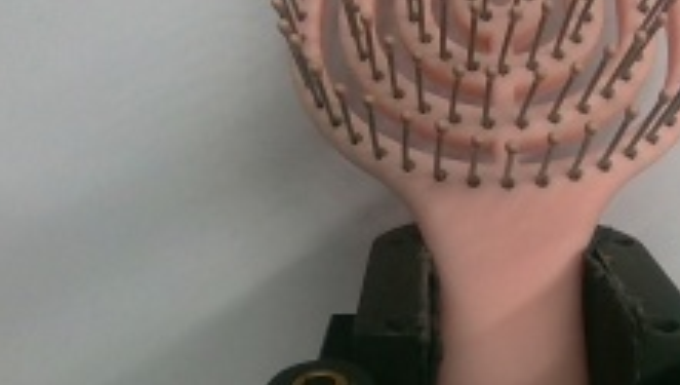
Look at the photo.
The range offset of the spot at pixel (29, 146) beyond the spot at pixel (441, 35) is 55 millimetres.
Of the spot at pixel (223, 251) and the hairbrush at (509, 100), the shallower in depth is the hairbrush at (509, 100).
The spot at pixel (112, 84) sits 150 millimetres from the camera.
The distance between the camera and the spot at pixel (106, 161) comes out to 145 millimetres.
